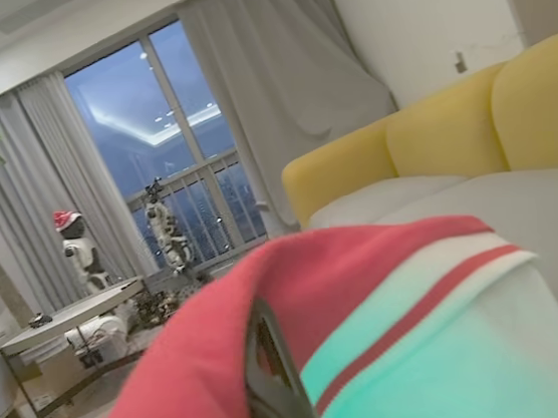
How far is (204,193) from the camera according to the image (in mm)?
3894

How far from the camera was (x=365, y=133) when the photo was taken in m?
2.872

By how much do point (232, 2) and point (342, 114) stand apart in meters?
1.152

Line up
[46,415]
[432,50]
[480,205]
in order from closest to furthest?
[480,205] → [46,415] → [432,50]

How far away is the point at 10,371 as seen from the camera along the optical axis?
2136 mm

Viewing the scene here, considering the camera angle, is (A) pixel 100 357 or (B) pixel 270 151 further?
(B) pixel 270 151

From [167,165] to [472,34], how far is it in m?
2.404

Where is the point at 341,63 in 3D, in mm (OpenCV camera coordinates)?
(413, -970, 3489)

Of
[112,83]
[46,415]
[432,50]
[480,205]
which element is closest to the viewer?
[480,205]

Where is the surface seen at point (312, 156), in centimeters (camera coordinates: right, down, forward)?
(18.6, -29.1, 292.8)

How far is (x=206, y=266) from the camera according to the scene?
12.541ft

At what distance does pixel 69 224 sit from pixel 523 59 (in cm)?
281.7

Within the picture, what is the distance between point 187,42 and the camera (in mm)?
3898

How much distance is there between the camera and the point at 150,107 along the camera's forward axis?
389.5 centimetres

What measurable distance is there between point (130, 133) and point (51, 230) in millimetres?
963

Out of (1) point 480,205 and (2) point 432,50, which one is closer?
(1) point 480,205

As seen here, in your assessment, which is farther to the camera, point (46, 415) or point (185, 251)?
point (185, 251)

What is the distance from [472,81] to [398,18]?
1.128 meters

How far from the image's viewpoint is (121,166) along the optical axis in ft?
12.646

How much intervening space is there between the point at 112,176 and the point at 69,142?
0.412 meters

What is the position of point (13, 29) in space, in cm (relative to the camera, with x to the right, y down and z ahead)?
(-192.6, -130.4, 353.5)

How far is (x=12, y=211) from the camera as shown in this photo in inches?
136.97

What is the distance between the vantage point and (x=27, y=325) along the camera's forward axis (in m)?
2.689
